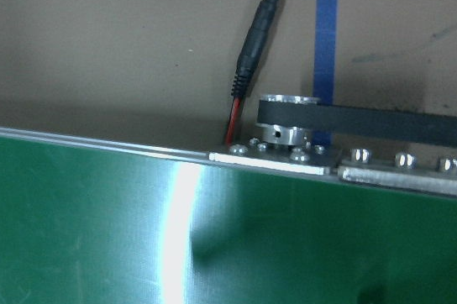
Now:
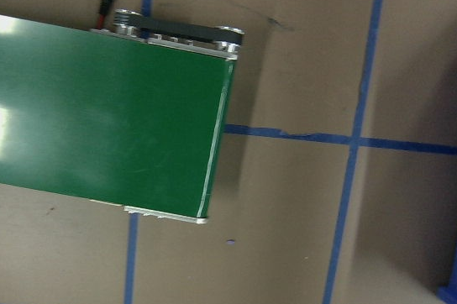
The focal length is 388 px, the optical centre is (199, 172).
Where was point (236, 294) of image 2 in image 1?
out of view
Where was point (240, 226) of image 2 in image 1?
out of view
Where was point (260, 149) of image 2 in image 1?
out of view
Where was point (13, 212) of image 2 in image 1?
out of view
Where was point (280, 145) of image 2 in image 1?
out of view
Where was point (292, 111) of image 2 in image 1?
out of view
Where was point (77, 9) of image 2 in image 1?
[197, 92]
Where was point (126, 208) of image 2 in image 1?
out of view
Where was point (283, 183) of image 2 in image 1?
out of view
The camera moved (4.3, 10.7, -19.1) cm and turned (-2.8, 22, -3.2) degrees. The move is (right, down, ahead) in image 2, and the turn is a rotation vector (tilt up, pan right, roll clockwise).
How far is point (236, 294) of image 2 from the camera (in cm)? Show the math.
In image 1: out of view, so can't triangulate
Depth ≈ 46.4 cm
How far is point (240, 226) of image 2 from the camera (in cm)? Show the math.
In image 1: out of view, so can't triangulate
Depth ≈ 44.6 cm
